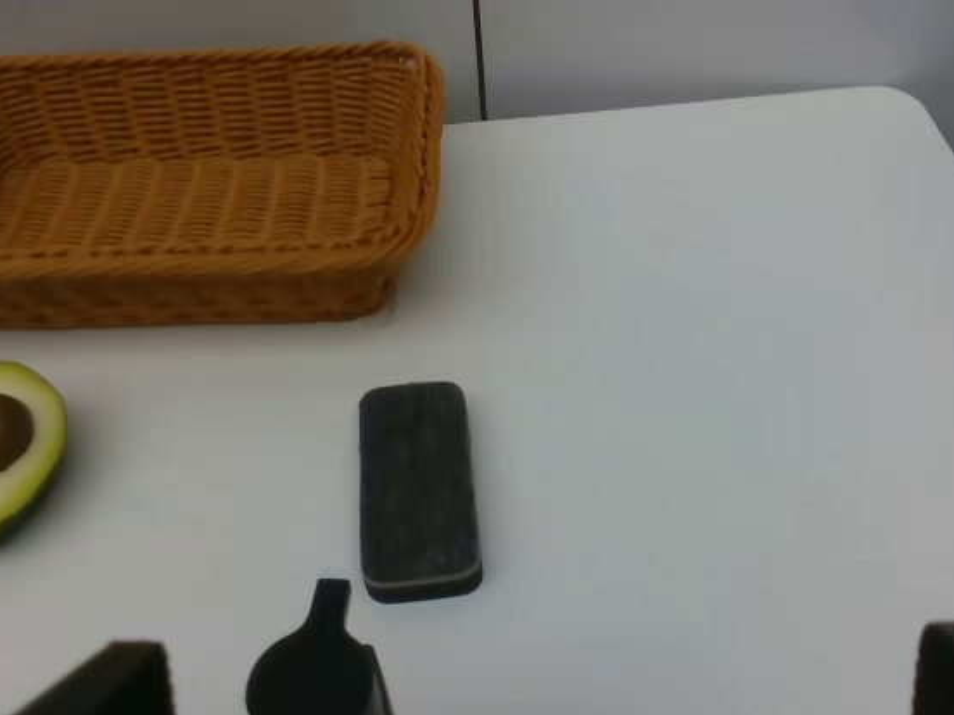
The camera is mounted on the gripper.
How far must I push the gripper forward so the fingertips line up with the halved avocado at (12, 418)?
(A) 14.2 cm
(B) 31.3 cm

B

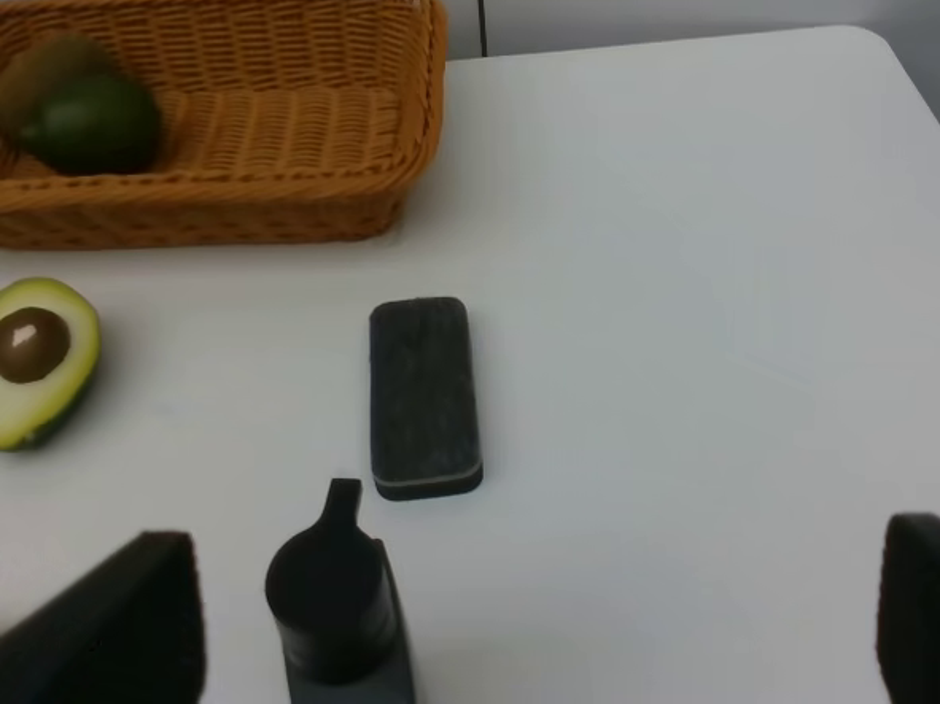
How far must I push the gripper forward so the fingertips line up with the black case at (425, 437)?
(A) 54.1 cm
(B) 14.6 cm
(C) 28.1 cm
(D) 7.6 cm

C

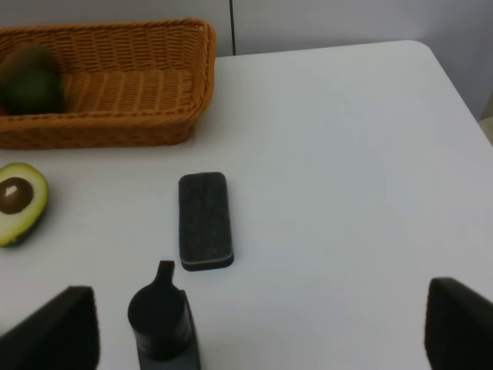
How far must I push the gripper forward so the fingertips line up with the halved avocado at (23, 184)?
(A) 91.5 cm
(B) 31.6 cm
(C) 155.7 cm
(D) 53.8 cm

B

